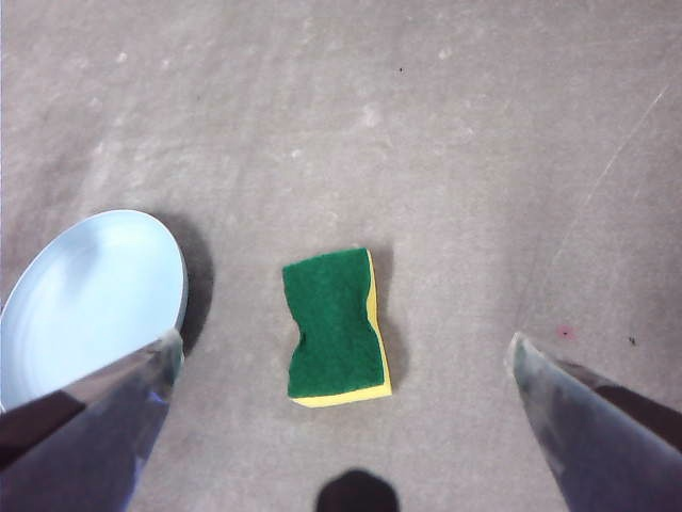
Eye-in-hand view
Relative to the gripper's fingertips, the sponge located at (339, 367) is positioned 0.6 cm to the left, 10.9 cm down and 14.9 cm forward.
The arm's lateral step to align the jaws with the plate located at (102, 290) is 22.6 cm to the left.
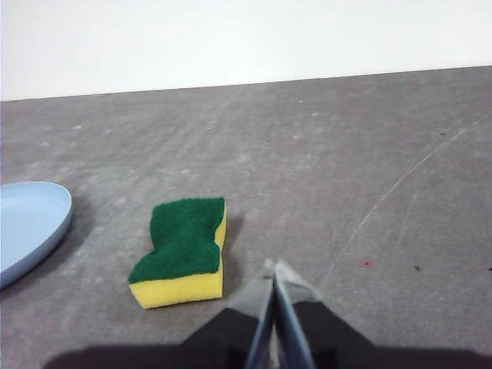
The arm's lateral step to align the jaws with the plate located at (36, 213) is 26.1 cm to the left.
